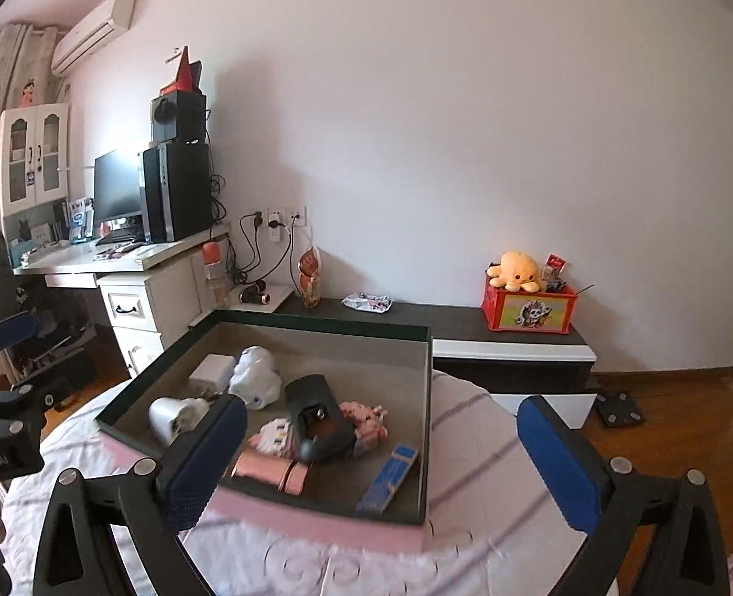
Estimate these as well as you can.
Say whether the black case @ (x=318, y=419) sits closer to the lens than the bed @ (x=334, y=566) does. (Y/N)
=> N.
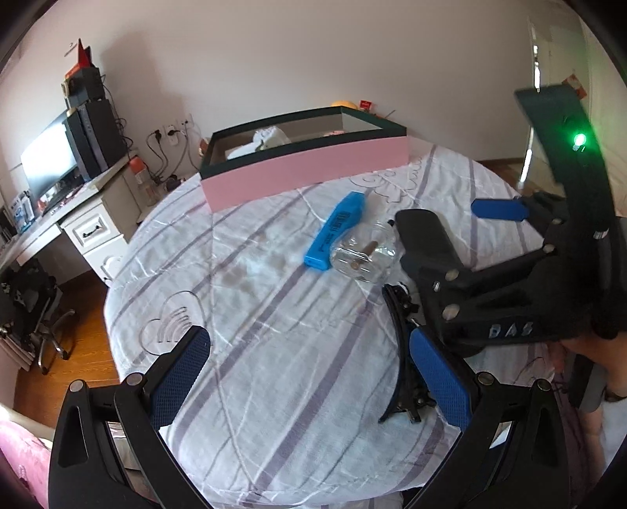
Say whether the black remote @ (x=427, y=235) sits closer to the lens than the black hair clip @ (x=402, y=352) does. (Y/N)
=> N.
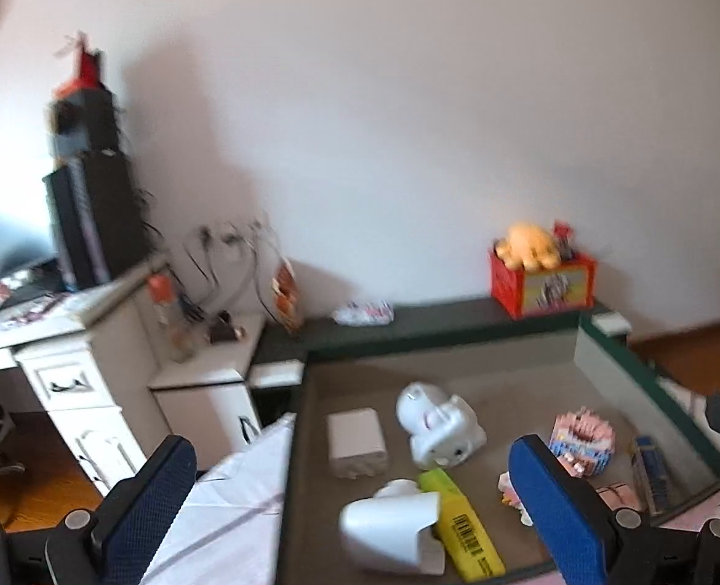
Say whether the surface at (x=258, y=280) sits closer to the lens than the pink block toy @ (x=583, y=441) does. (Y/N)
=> N.
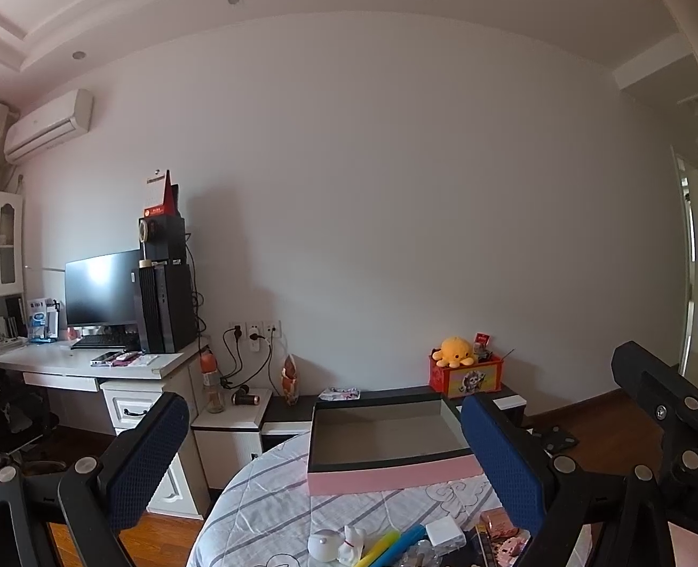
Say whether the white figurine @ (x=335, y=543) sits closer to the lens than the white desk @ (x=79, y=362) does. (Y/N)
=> Y.
